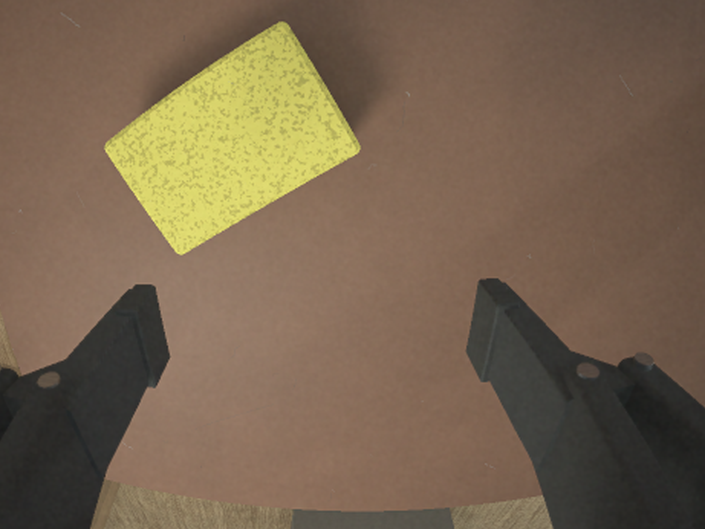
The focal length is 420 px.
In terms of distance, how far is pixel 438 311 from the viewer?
238 mm

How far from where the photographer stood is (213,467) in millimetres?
291

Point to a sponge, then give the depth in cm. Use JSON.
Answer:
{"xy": [233, 139], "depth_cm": 15.1}

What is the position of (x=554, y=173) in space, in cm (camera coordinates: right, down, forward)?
(11.0, -4.7, 20.6)

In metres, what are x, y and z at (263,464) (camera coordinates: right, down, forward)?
(-0.064, 0.153, 0.290)

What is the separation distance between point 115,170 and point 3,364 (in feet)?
4.247

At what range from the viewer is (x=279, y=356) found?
0.244m

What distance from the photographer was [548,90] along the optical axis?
0.186 meters

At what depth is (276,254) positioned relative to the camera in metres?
0.214

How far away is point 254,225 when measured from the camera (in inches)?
8.10

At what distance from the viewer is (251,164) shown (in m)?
0.156

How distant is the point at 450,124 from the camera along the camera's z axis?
0.191 metres
